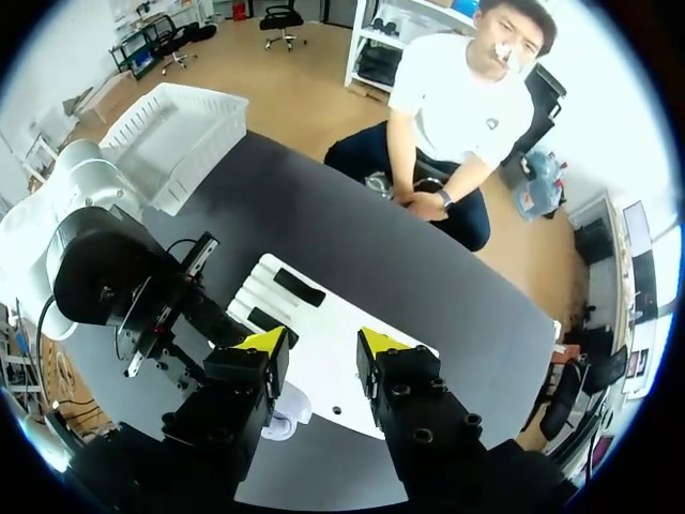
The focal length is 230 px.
depth from camera for the spot at <410, 292>
Give it in cm. Round it.
Answer: Roughly 32 cm.
At what distance from the camera does the spot at <318, 139> appear, in cm? Round it.
Answer: It's roughly 133 cm from the lens.
Answer this for the image: the spot at <198, 165> closer to the camera than the spot at <492, 172>? Write 1 for yes and 0 for no.
Answer: 1
Which is farther out, the spot at <252, 213> or the spot at <277, 348>?
Answer: I think the spot at <252, 213>.
Between the spot at <394, 214> and the spot at <410, 292>, what's the distance, in cm? Round it.
Answer: approx 13 cm
